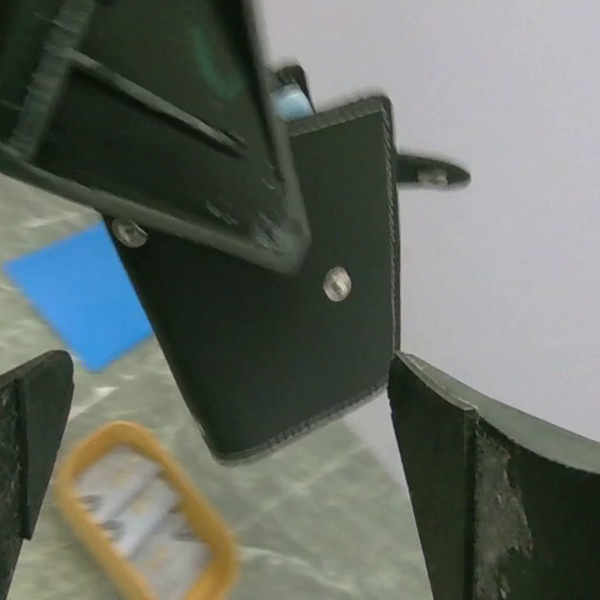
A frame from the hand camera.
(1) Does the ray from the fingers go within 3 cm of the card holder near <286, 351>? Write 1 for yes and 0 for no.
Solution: 1
